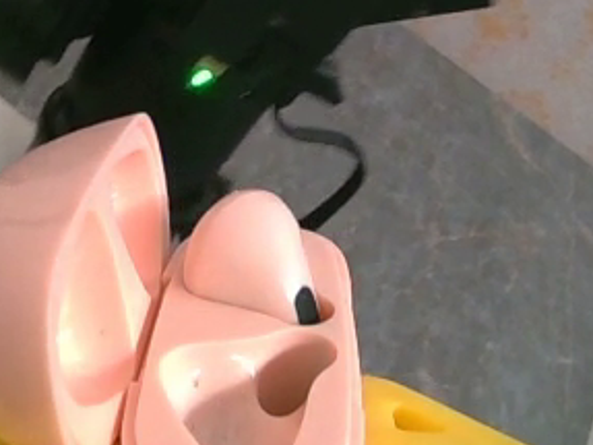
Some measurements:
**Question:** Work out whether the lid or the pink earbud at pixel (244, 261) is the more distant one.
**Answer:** the pink earbud

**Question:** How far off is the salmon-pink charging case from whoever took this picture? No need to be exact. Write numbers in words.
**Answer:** seven centimetres

